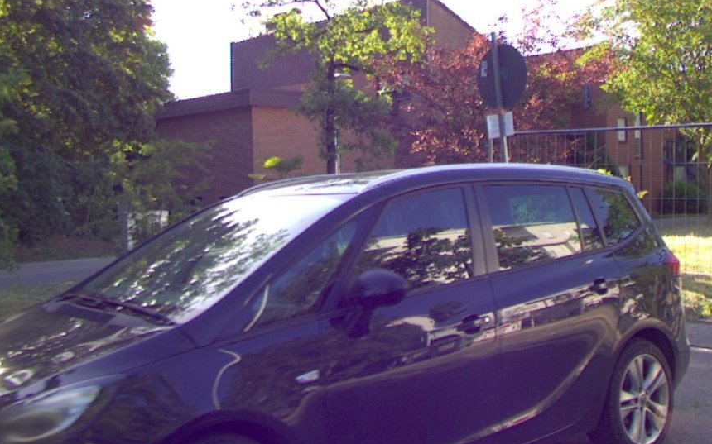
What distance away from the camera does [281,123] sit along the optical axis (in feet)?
93.2

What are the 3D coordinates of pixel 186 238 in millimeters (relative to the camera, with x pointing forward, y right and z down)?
(3993, -823, 77)

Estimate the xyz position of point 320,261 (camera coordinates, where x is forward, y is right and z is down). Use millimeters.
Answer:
(5221, -224, 237)

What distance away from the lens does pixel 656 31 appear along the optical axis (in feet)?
84.8

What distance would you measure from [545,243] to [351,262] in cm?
129

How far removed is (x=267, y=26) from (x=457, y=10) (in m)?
18.7

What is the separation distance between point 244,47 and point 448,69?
29.7 meters

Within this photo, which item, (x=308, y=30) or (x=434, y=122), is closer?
(x=434, y=122)

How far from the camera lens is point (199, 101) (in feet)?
96.3

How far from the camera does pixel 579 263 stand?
4.43 metres

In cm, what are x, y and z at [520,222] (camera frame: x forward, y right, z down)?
(422, 84, 0)

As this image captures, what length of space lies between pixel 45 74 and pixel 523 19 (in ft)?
36.5

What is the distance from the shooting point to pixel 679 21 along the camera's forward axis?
25.4 metres

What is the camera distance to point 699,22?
26.1 meters

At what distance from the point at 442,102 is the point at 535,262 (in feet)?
25.5

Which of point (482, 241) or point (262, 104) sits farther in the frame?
point (262, 104)

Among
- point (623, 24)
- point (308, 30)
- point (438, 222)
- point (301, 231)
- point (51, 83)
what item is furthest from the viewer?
point (623, 24)

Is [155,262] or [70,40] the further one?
[70,40]

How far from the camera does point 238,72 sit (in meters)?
39.7

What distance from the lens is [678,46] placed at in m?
25.3

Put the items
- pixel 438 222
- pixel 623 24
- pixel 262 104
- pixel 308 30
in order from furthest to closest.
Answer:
1. pixel 262 104
2. pixel 623 24
3. pixel 308 30
4. pixel 438 222

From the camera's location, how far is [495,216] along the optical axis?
4170mm

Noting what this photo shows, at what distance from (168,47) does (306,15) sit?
32727mm
